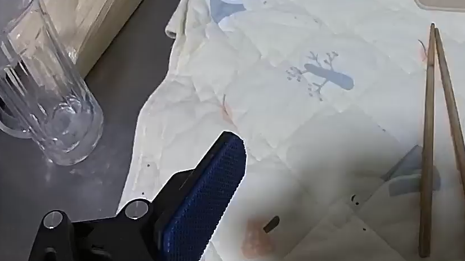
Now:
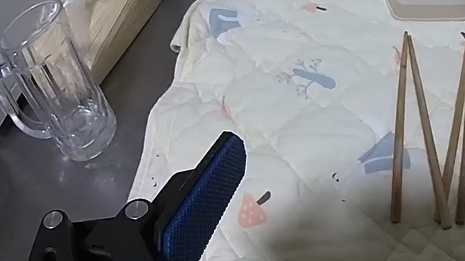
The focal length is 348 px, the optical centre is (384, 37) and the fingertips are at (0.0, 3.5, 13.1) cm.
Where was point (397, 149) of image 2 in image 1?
[425, 166]
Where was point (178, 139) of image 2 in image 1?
[170, 146]
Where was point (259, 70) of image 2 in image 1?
[265, 63]
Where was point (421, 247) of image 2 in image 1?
out of view
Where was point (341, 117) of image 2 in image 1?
[360, 125]
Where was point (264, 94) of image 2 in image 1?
[271, 92]
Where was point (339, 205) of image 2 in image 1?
[358, 233]
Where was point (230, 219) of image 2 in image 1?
[233, 247]
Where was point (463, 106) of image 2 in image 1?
out of view
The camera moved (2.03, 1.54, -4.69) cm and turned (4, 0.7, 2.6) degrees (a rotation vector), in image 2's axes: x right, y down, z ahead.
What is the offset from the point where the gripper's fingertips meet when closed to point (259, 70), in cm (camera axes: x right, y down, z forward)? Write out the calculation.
Match in image 1: (265, 63)
Lens distortion: small
With the camera's turn undone = (265, 63) rotated by (-4, -0.7, -2.6) degrees = (261, 93)
Parallax in y = 93 - 70 = 23 px
Pixels from centre = 93 - 37 = 56 px
Depth = (focal length * move down - pixels from centre * move ahead) / parallax = (348 * 1.54 - 56 * (-4.69)) / 23 = (535.92 - (-262.64)) / 23 = 798.56 / 23 = 34.7 cm
Right of the camera ≈ -13.1 cm
Down from the camera ≈ 3.5 cm
From the fingertips = (right, down, depth) - fingertips = (-13.1, 3.5, 34.7) - (0.0, 3.5, 13.1) = (-13.1, 0.0, 21.6) cm
Between the fingers? no
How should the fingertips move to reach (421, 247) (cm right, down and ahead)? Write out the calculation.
Match in image 1: out of view, so can't triangulate
Depth ≈ 20.6 cm
Right of the camera ≈ 2.6 cm
Down from the camera ≈ 14.4 cm
From the fingertips = (right, down, depth) - fingertips = (2.6, 14.4, 20.6) - (0.0, 3.5, 13.1) = (2.6, 10.9, 7.5) cm
Between the fingers? no
